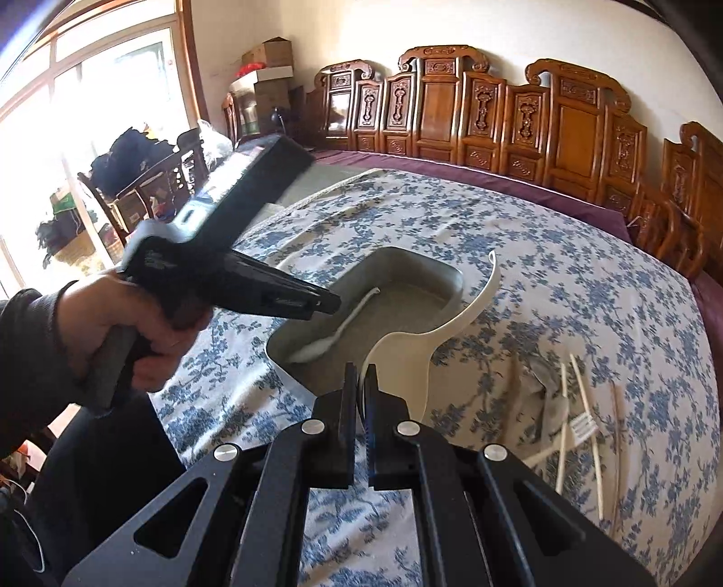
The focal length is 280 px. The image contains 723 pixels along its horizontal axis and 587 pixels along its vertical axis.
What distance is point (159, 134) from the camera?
148.5 cm

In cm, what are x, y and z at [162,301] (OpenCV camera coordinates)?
(-10.7, -0.2, 12.4)

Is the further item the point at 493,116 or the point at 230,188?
the point at 493,116

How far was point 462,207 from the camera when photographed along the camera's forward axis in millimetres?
547

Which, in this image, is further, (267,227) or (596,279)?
(267,227)

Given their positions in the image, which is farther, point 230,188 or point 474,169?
point 474,169

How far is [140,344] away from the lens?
0.132m

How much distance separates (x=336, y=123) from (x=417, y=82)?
2.128ft

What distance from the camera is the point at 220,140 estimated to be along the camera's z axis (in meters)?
1.577

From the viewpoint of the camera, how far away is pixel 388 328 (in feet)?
1.055

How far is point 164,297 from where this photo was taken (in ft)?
0.397

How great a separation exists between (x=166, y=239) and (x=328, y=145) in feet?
6.331

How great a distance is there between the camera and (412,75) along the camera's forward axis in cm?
111.5

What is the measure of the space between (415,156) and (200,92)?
1.771m

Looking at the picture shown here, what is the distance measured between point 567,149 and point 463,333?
1.174 meters

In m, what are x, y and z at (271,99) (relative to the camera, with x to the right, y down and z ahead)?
(-0.639, -1.486, 1.535)

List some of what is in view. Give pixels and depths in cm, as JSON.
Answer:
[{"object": "white rice paddle", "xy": [407, 357], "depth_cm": 14.0}, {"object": "spoon", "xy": [337, 334], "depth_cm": 32.0}]

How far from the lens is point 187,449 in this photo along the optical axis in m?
0.222
